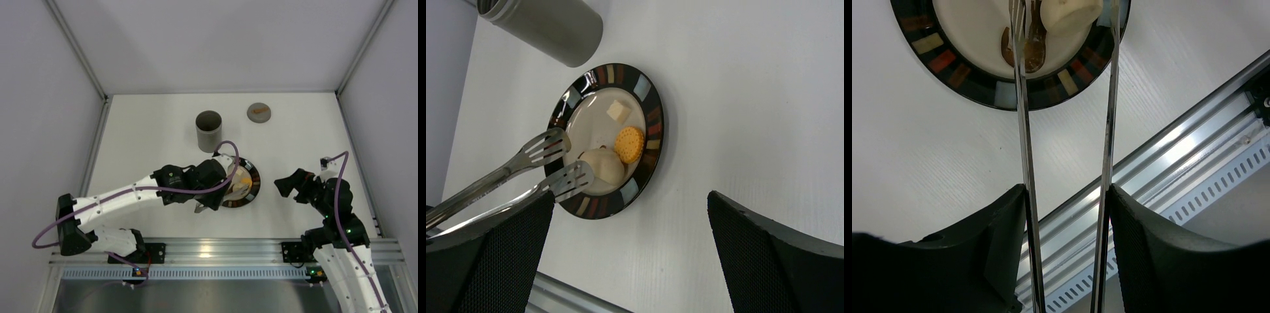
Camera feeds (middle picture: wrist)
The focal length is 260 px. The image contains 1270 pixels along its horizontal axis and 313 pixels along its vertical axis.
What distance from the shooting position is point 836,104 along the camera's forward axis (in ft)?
0.75

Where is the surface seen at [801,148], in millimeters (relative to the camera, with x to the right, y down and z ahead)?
(157, -9, 239)

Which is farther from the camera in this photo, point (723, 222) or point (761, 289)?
point (723, 222)

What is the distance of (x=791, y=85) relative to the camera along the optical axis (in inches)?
9.93

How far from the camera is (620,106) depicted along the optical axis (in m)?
0.35

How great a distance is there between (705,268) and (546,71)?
1.471 ft

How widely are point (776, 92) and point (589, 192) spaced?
264 millimetres

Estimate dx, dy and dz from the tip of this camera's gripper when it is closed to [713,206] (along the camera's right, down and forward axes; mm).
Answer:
(47, 6, -8)

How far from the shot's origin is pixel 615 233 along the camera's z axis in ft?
1.13

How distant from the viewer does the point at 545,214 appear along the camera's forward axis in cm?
13.7

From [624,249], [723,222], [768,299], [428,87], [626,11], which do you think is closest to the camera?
[768,299]

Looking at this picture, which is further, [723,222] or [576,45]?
[576,45]

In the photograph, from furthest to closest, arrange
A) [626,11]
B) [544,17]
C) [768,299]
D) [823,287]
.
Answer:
1. [626,11]
2. [544,17]
3. [768,299]
4. [823,287]

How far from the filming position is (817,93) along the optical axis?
0.24 meters

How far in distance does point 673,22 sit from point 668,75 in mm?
77

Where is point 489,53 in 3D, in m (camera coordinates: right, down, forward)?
(-0.391, -0.282, 0.678)

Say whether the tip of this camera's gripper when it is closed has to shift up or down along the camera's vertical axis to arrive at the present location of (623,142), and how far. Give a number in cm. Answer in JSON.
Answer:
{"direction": "up", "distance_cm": 4.2}

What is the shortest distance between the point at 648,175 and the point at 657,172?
0.086ft

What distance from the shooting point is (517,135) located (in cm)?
52.8

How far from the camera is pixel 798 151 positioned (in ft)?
0.79

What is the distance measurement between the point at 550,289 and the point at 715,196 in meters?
0.37

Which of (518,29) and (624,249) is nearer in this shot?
(624,249)

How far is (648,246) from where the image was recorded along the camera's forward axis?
31.4 centimetres

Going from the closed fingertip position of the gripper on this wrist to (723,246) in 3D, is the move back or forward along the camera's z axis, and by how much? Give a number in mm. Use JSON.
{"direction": "back", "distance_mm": 24}

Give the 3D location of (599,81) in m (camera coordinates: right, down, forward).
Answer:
(-0.054, -0.117, 0.386)

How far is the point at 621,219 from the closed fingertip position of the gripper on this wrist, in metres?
0.20

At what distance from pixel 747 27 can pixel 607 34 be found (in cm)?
22.6
